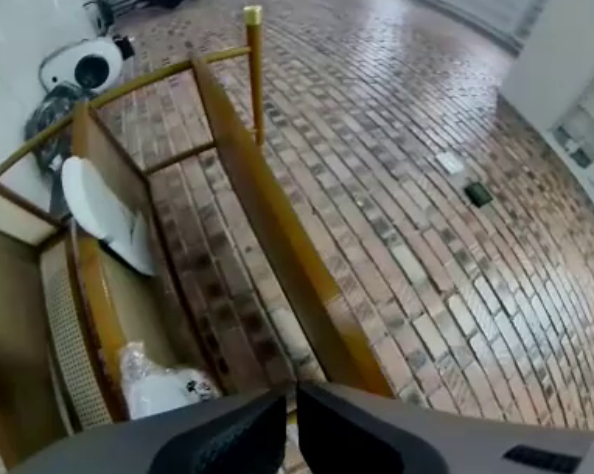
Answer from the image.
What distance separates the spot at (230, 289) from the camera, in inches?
21.1
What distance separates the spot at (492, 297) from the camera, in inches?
21.6
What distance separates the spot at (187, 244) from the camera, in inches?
23.1
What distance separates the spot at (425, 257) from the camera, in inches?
23.5
